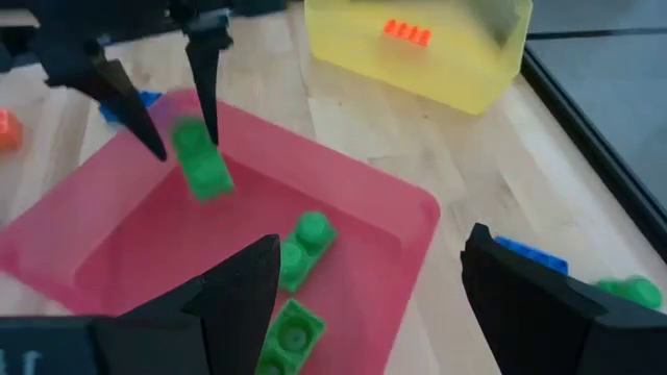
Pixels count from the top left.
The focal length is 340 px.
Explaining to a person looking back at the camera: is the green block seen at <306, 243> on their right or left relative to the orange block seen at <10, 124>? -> left
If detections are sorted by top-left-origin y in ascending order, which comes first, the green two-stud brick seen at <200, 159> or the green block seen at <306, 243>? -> the green two-stud brick
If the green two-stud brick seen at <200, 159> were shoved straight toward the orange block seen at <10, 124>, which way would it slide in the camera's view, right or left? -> left
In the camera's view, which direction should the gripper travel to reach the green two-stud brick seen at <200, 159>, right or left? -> left
